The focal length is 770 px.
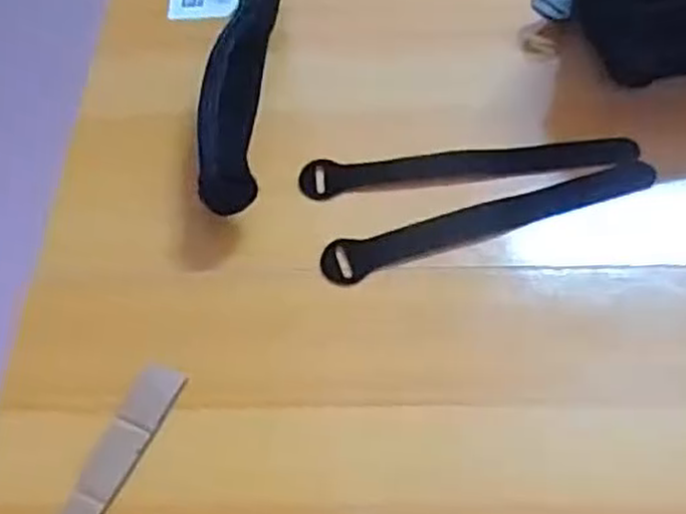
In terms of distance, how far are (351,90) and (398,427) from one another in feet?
0.714

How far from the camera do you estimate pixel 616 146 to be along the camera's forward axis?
45.7 cm

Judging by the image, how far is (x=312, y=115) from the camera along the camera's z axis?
1.571 ft

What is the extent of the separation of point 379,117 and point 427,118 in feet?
0.101

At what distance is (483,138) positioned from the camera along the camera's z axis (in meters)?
0.476

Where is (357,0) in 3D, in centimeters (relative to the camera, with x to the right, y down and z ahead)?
(1.1, -19.2, 57.5)

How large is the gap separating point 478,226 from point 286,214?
0.110 meters

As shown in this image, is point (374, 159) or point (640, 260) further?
point (374, 159)

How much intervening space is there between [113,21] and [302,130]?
162mm

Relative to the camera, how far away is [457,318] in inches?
16.63

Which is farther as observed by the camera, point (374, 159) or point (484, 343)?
point (374, 159)

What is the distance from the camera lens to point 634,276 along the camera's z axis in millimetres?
411

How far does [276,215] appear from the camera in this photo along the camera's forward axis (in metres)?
0.441

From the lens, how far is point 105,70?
0.496 m

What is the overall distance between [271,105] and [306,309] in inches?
5.59

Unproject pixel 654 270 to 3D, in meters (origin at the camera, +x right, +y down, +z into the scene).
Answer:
(0.166, 0.007, 0.411)

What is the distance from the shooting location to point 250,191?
1.396 ft

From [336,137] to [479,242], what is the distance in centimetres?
11.0

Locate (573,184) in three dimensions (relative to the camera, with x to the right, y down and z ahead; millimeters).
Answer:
(133, -42, 444)

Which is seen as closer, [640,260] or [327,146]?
[640,260]

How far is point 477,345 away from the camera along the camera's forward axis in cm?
41.8
